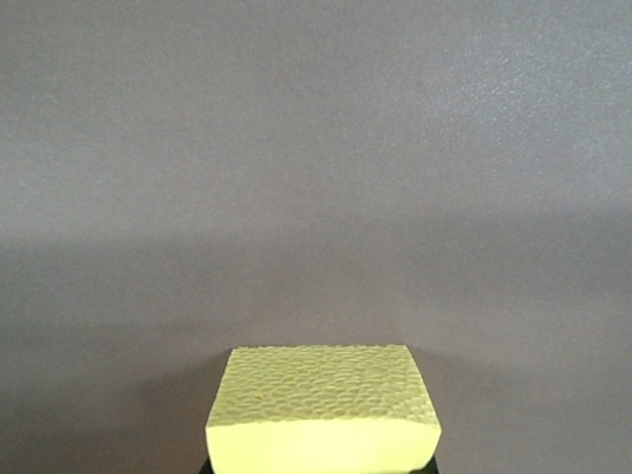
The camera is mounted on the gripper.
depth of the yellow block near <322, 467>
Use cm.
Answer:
Around 12.3 cm.
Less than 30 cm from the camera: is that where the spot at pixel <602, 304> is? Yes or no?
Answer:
Yes.
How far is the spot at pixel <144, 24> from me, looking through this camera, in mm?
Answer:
Around 174 mm.
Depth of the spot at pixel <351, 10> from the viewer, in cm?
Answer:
Around 17.2 cm.
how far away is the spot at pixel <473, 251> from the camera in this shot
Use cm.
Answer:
Around 18.2 cm.
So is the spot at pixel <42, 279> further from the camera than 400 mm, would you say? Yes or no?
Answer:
No.
